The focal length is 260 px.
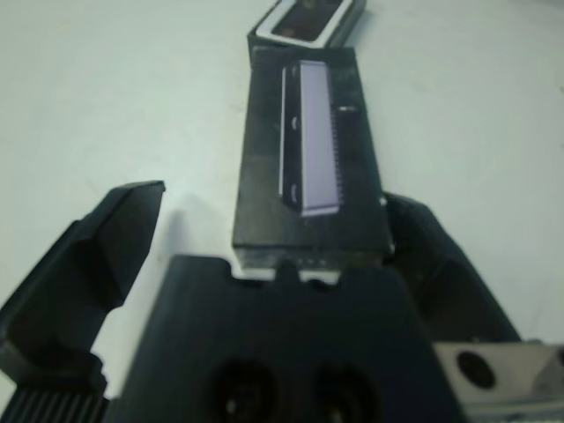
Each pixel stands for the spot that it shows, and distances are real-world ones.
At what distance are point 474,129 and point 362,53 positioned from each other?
0.086 meters

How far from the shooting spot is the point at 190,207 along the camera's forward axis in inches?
4.69

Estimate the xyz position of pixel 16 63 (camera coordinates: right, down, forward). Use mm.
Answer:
(-188, -112, 187)

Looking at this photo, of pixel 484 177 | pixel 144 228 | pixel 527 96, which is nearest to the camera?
pixel 144 228

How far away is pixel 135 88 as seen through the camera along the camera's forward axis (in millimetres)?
163

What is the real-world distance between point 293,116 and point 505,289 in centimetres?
10.7

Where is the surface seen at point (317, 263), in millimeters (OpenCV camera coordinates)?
(17, 17, 88)

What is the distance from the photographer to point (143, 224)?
0.091m

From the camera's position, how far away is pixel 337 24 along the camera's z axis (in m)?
0.156

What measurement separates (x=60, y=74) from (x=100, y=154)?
0.092 metres

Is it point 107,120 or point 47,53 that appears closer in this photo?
point 107,120

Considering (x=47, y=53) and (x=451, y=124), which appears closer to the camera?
(x=451, y=124)

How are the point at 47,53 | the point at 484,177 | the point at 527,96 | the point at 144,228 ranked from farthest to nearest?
the point at 47,53 → the point at 527,96 → the point at 484,177 → the point at 144,228

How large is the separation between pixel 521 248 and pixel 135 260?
14.9 centimetres

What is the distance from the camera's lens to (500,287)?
97 millimetres

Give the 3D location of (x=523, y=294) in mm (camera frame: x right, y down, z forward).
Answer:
(97, 31, 96)

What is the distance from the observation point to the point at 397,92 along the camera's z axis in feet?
0.502

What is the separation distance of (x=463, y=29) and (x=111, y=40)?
0.854 ft

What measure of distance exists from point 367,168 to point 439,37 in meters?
0.158

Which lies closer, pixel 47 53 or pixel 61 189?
pixel 61 189

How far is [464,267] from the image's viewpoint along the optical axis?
0.205ft

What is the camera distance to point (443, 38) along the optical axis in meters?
0.179

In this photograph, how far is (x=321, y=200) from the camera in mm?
92
